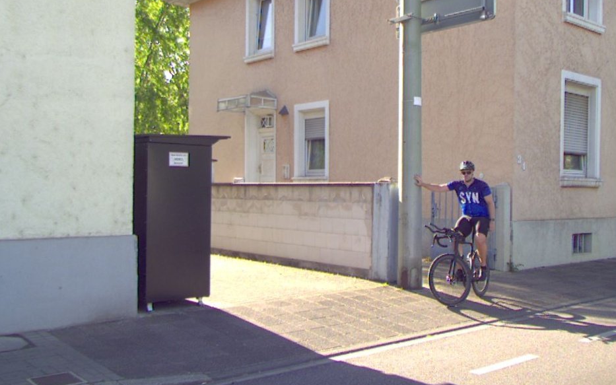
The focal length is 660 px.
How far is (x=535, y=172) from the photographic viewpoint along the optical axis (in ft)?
41.3

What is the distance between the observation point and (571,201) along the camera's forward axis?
13.5 m

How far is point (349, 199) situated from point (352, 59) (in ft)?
18.7

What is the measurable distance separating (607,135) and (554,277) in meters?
4.70

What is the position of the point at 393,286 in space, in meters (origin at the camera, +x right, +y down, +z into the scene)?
(1.20, 1.29, 9.36)

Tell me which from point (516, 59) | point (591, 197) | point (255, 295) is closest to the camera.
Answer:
point (255, 295)

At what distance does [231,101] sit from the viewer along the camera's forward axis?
60.0 feet

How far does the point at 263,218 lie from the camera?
40.4 ft

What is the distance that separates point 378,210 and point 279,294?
2387mm

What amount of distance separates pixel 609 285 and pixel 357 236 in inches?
168

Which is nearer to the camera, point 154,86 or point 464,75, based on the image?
point 464,75

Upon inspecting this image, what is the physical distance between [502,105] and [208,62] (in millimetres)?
10479

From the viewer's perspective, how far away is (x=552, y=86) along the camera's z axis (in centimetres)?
1301

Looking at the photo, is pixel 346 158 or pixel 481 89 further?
pixel 346 158

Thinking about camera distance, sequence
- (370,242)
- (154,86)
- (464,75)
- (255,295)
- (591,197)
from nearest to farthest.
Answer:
(255,295), (370,242), (464,75), (591,197), (154,86)

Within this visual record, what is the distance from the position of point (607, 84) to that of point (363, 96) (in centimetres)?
533

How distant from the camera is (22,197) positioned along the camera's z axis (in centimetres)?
641

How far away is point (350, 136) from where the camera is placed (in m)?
15.4

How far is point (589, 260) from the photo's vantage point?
13.5 meters

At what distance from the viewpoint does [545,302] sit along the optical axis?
9.31 m

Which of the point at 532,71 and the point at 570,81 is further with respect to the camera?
the point at 570,81

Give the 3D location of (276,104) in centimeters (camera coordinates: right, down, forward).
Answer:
(-85, -228, 1748)

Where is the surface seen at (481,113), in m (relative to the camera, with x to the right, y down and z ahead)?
(3.35, -1.46, 12.73)
